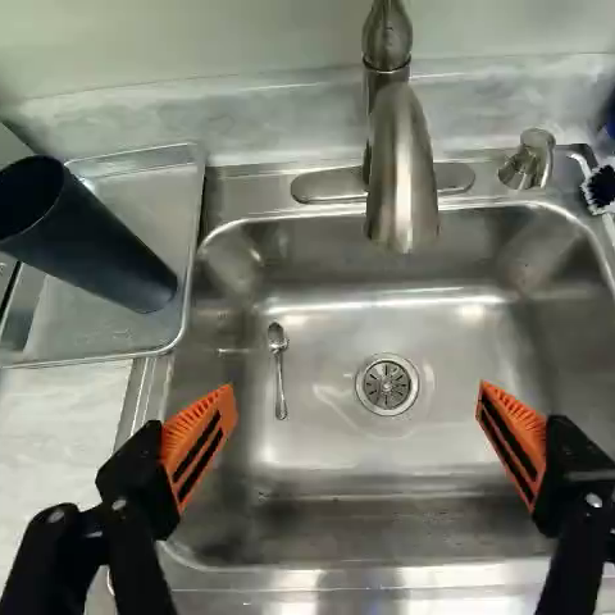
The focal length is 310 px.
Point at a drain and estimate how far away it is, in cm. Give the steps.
Location: (388, 386)
Edges: (356, 385), (418, 385)
Size in the image = 418 − 356 = 62 px
Real size ≈ 10.8 cm
Depth = focal length × real size ÷ size in the image = 310 × 10.8 ÷ 62 = 54.0 cm
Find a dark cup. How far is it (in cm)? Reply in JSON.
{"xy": [82, 236], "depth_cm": 25.8}
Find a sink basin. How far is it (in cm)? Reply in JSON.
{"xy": [443, 459], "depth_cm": 48.9}
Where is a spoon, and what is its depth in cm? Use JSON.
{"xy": [279, 374], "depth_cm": 55.7}
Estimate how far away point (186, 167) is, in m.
0.477
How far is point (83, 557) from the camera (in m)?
0.105
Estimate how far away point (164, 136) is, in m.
0.450
